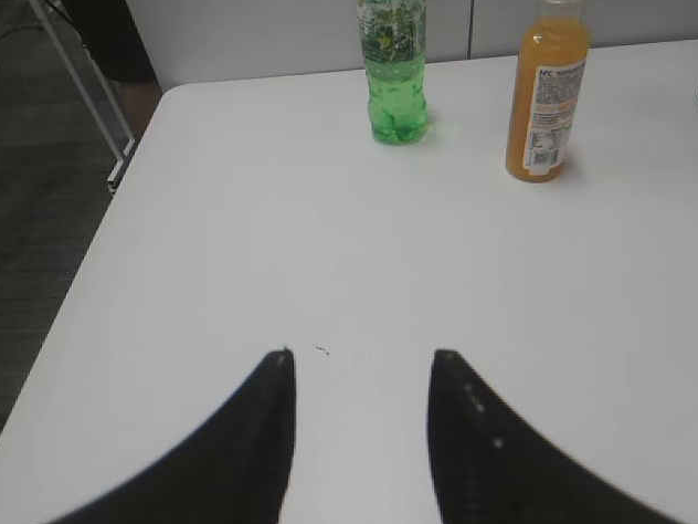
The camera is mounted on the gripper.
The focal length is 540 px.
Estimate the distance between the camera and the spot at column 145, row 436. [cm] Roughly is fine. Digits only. 37
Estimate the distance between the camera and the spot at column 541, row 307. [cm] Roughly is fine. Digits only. 41
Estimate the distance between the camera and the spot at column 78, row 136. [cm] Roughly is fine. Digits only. 174
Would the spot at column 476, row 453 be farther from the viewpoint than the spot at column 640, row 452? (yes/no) no
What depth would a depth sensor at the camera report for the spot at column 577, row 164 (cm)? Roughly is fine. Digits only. 51
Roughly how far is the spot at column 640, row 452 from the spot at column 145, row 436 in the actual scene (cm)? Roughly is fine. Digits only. 32
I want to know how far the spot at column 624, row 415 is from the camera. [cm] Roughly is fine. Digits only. 35
